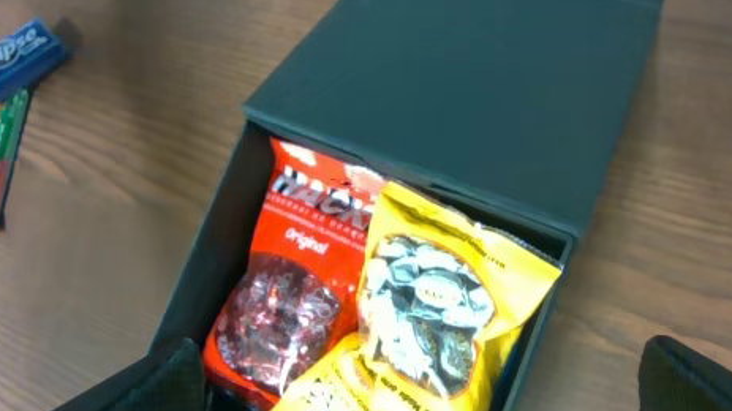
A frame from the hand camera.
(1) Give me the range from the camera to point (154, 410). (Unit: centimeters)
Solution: About 8.3 centimeters from the camera.
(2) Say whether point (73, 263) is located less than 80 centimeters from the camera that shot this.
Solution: Yes
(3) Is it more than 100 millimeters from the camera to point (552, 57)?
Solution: Yes
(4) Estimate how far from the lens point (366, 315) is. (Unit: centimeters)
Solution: Close to 27.8 centimeters.
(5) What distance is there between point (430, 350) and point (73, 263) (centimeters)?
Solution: roughly 32.1 centimeters
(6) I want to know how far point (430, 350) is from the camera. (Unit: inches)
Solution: The depth is 10.1 inches.
